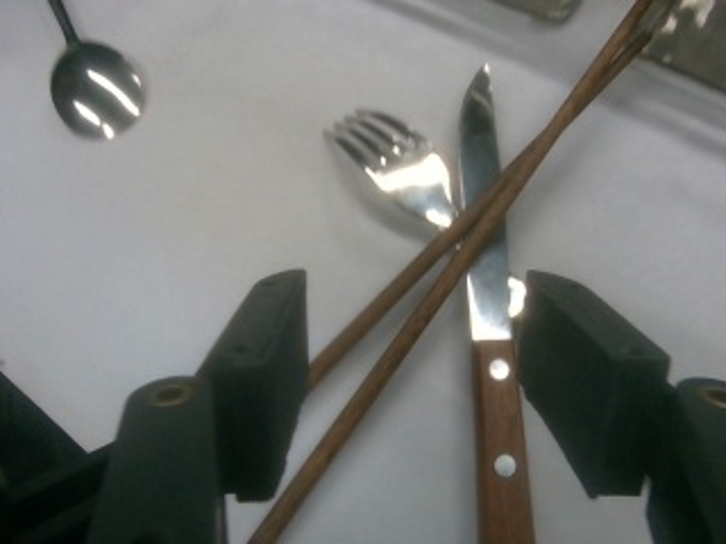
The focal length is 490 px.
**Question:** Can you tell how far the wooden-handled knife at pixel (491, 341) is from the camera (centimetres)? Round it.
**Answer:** 15 centimetres.

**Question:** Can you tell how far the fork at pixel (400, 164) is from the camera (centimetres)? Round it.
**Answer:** 17 centimetres.

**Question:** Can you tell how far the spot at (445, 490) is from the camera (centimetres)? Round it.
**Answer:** 15 centimetres.

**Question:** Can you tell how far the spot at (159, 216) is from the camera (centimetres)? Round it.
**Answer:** 19 centimetres.

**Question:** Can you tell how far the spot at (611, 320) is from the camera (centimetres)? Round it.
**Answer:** 8 centimetres.

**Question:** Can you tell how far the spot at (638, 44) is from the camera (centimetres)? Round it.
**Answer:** 19 centimetres.

